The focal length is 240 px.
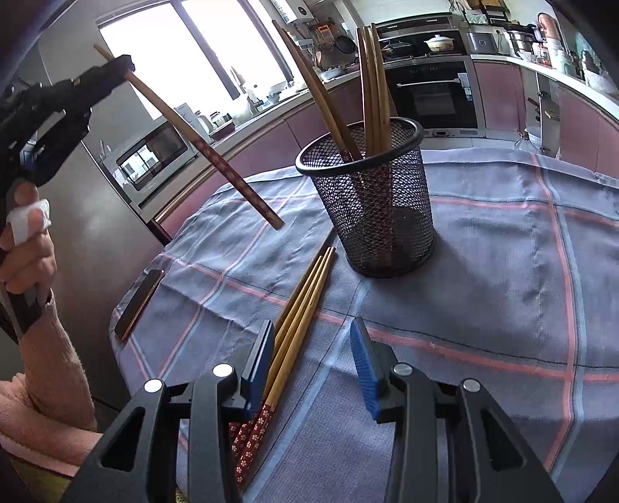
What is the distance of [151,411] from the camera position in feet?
0.170

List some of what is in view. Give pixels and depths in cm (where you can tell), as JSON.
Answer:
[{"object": "checked cloth", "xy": [484, 252], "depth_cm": 15.0}, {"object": "single chopstick", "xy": [201, 149]}, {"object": "counter", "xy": [547, 72]}, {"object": "pink sleeve", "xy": [50, 372]}, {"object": "black mesh holder", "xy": [381, 201]}, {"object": "phone", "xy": [139, 304], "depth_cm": 33.1}]

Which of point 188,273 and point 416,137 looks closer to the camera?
point 416,137

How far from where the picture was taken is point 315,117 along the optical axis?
1.101 meters

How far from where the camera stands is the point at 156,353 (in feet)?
0.788

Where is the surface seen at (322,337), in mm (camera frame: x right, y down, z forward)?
(8, 51, 169)

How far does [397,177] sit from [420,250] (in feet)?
0.218

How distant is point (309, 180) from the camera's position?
0.351 metres

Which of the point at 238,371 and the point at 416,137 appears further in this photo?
the point at 416,137

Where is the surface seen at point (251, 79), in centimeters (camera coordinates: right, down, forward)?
(-49.5, -156.8, 147.2)

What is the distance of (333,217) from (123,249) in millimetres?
598

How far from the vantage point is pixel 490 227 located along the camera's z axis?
0.521 feet

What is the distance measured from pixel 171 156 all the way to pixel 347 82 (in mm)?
1303

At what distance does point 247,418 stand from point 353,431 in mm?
82

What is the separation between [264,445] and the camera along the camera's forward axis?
12.7cm

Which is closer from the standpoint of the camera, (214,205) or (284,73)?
(214,205)

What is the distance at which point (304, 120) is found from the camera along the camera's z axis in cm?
103.9

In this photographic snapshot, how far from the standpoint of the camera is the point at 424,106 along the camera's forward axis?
5.203 ft
